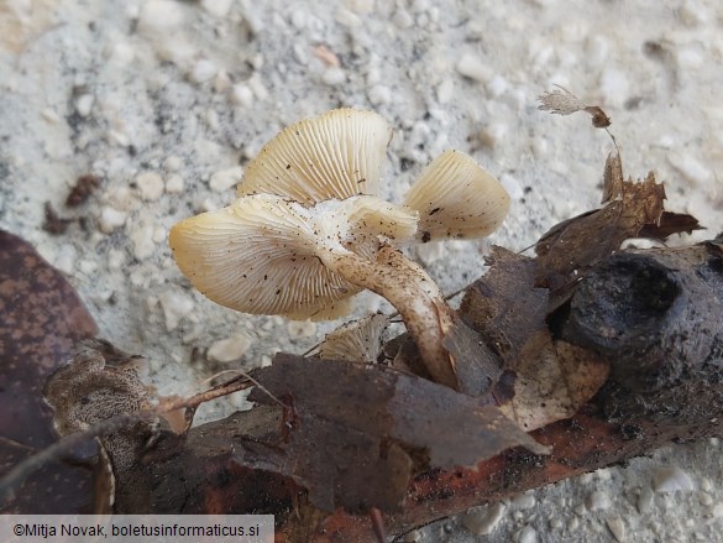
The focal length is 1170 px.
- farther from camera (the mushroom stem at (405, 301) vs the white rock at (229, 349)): white rock
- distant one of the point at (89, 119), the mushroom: point at (89, 119)
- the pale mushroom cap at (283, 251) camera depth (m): 0.18
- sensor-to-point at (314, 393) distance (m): 0.15
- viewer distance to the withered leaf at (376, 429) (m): 0.15
